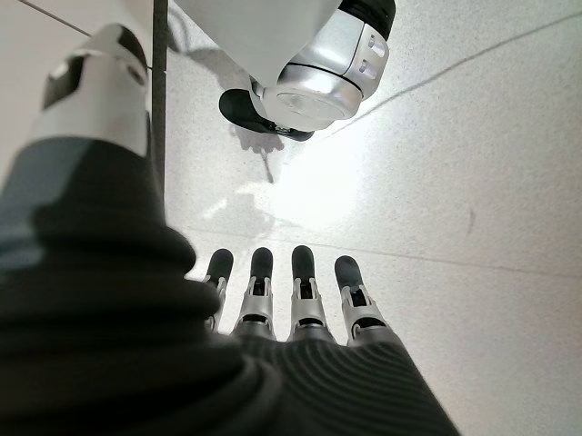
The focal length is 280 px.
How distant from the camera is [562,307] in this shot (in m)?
0.591

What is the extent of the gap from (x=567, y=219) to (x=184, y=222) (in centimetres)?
73.7

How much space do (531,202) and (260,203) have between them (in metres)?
0.515

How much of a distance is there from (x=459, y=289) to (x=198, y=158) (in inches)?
23.00

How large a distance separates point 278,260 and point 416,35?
1.590ft

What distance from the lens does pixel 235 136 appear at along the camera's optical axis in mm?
549

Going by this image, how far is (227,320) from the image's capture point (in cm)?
61.1

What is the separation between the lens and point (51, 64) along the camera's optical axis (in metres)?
0.286

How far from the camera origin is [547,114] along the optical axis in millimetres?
532

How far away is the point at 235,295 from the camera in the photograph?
0.604 meters

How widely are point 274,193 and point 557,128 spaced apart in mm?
528

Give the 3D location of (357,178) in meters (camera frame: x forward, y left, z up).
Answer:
(0.566, -0.170, 0.046)

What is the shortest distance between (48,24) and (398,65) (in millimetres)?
512

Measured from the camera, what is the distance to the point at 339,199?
1.879 ft

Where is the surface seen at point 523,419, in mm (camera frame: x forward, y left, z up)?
(636, -547, -473)

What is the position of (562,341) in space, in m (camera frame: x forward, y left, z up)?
(0.603, -0.598, -0.289)

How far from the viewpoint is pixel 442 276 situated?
23.25 inches

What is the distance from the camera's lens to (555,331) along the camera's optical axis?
60.1cm
